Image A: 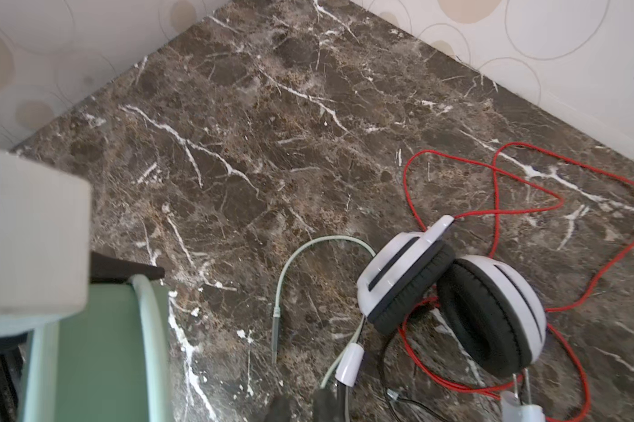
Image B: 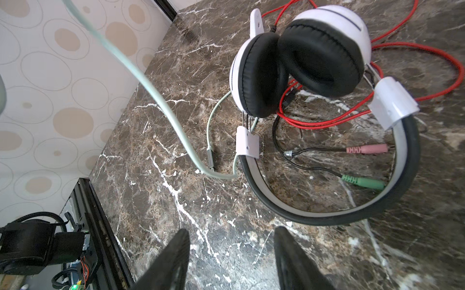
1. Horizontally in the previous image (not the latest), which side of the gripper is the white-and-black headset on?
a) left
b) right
b
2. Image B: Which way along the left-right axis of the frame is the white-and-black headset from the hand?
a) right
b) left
a
